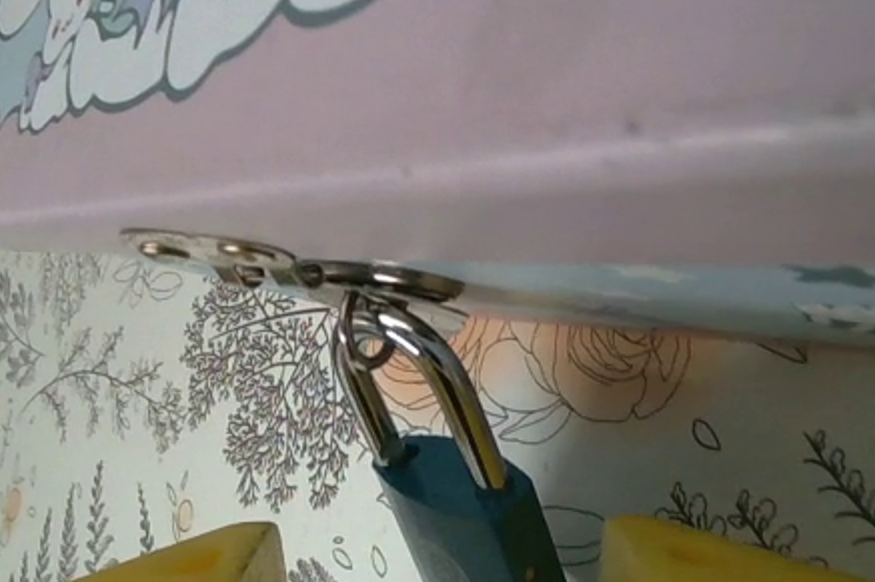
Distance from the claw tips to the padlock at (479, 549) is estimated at 0.6 centimetres.
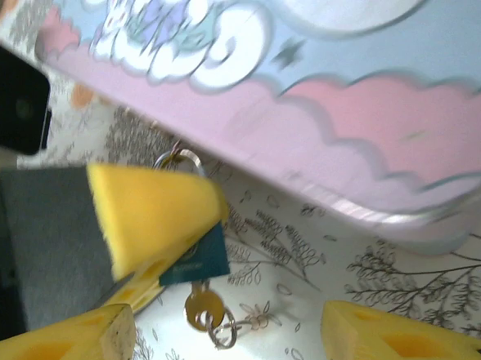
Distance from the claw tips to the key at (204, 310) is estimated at 1.5 centimetres.
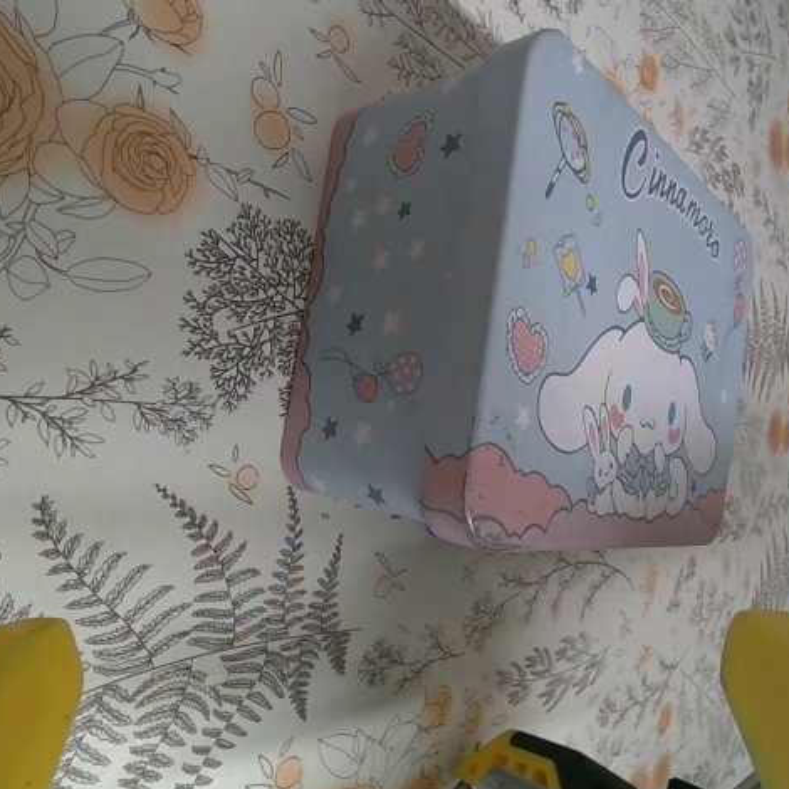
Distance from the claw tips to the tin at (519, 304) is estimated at 8.9 centimetres.
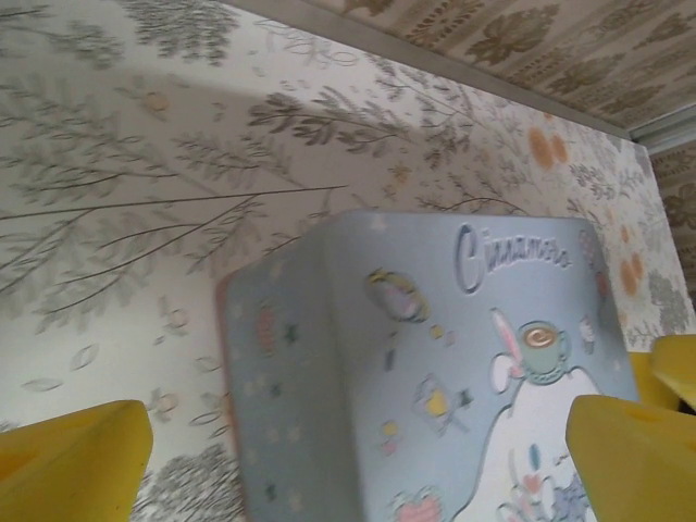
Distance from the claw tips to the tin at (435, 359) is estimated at 3.2 centimetres.
